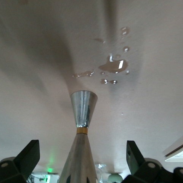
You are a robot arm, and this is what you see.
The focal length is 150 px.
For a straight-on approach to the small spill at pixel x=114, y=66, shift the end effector 0.035 metres to the right and 0.091 metres up.
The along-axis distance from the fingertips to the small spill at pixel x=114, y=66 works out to 0.009 metres.
